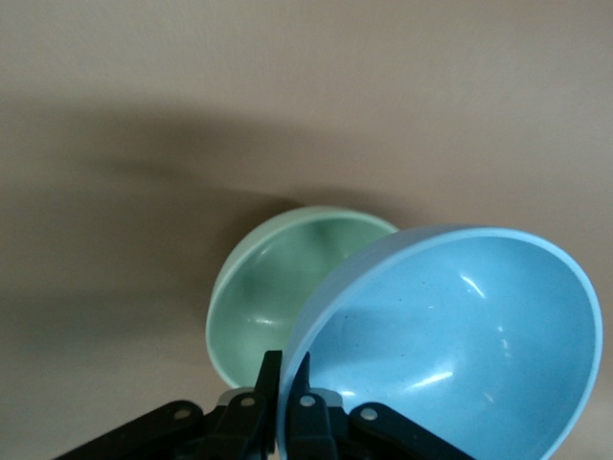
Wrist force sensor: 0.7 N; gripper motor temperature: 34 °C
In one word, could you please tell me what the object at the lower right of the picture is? Bowl
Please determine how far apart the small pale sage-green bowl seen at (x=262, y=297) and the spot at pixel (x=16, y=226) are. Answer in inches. Best guess: 5.3 in.
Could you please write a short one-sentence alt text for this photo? A robot gripper at the rim of a blue bowl, with a pale green bowl behind it on a plain beige surface.
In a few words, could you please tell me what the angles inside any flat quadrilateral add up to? 360 degrees
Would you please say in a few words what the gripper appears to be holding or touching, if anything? The blue bowl's rim
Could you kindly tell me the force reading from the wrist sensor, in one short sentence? The wrist force sensor reads 0.7 N.
